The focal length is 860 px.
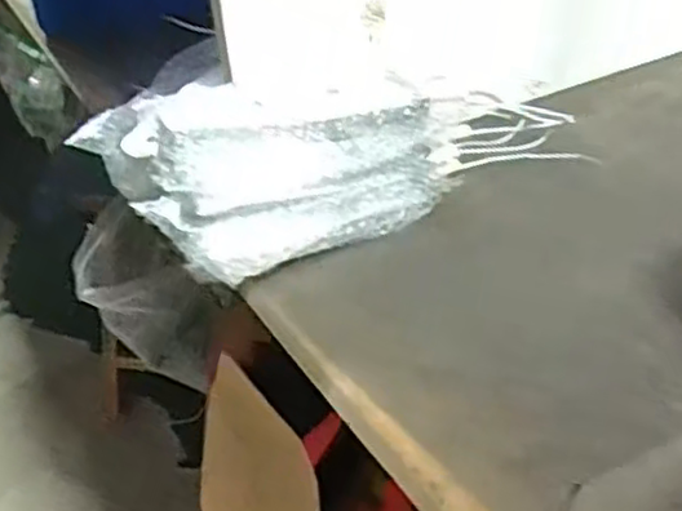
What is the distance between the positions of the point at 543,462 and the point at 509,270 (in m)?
0.128

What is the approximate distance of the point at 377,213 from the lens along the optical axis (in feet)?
1.568

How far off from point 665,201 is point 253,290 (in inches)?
9.38

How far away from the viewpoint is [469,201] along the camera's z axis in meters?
0.505

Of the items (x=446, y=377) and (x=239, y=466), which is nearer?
(x=446, y=377)

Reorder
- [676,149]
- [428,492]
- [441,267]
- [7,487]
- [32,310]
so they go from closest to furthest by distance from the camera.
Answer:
[428,492] < [441,267] < [676,149] < [7,487] < [32,310]

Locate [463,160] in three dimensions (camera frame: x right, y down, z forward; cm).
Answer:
(7.6, -5.9, 53.3)

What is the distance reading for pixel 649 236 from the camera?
18.26 inches

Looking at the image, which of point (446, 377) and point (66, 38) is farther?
point (66, 38)

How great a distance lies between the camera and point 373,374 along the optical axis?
39.8cm

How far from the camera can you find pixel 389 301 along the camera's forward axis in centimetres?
44.1

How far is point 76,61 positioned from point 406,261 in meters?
0.458

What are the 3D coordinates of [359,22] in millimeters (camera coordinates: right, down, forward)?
(11, -141, 522)

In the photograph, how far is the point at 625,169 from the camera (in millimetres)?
516

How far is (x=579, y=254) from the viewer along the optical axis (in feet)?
1.501

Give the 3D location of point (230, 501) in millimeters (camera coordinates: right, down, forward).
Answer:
(-87, 195, 682)

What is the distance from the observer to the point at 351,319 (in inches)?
16.92

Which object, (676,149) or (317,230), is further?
(676,149)

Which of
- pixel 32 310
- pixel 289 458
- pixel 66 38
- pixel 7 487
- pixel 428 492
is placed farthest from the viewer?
pixel 32 310

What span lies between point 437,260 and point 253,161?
0.112 m

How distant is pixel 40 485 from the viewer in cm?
128.8

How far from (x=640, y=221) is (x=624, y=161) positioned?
6.4 centimetres

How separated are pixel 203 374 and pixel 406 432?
39.4cm
